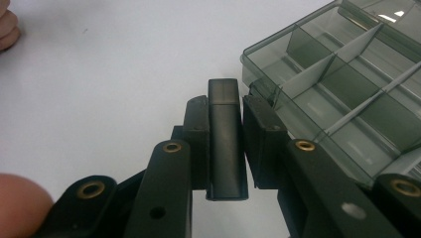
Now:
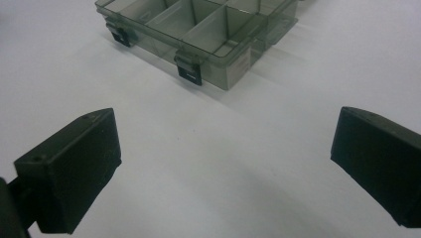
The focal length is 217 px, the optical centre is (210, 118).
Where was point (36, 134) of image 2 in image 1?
hidden
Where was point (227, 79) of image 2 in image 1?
out of view
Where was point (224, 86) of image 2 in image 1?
out of view
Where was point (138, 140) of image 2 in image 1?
out of view
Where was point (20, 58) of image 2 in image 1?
[124, 77]
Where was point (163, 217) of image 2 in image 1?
out of view
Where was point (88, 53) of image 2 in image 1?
hidden
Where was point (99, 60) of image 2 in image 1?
hidden
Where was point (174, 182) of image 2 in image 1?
out of view
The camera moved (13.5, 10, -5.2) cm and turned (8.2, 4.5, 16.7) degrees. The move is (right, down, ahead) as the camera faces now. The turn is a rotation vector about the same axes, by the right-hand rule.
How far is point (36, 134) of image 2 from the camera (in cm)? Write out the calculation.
Match in image 1: hidden, so can't triangulate
Depth by eye ≈ 20.6 cm
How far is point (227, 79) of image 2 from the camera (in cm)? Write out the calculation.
Match in image 1: out of view, so can't triangulate
Depth by eye ≈ 18.7 cm
